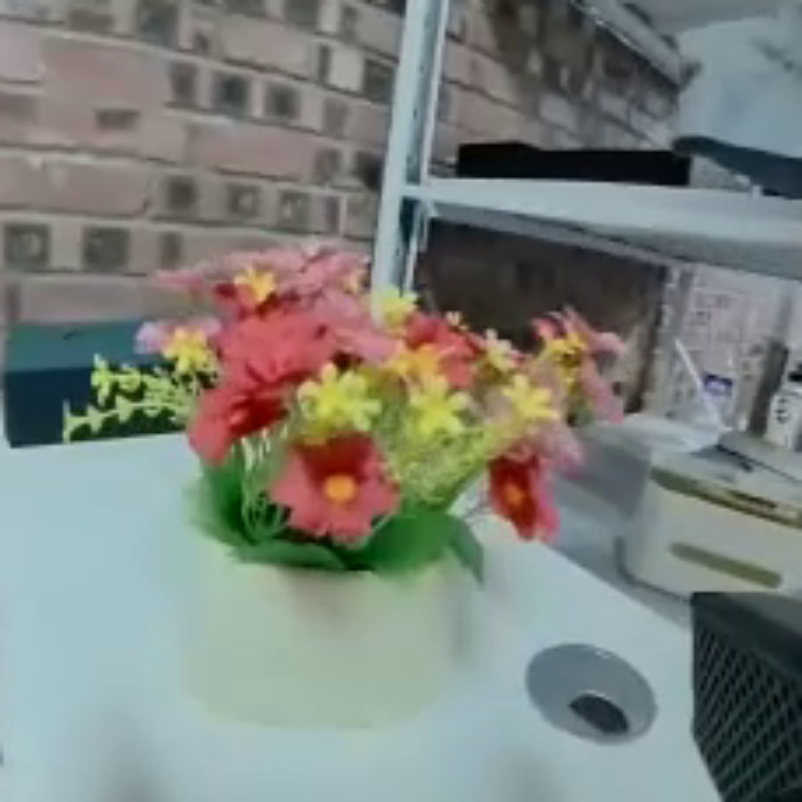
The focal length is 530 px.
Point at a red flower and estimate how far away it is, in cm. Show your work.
Location: (337, 488)
Edges: (297, 448), (374, 525)
Apparent size = √((374 - 297)² + (525 - 448)²) = 109 px
Real size ≈ 3.0 cm
Distance from the camera = focal length · real size / apparent size = 530 · 3.0 / 109 = 14.6 cm
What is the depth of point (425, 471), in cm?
14.0
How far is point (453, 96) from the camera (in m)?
0.70
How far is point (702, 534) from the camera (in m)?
0.48
